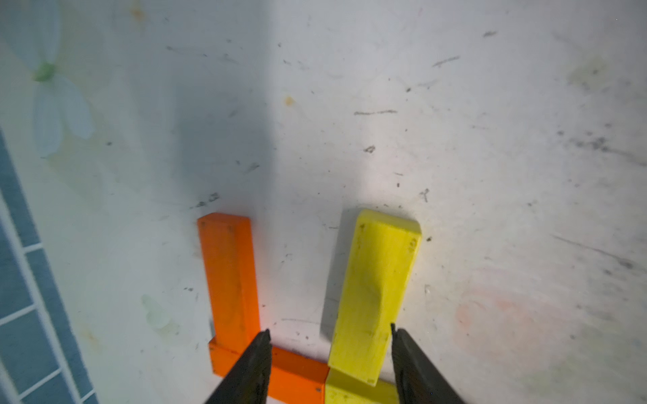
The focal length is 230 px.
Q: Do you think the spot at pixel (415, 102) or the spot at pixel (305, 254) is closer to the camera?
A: spot at pixel (415, 102)
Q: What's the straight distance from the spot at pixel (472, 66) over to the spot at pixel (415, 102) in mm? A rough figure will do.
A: 22
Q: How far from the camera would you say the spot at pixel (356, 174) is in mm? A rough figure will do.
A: 110
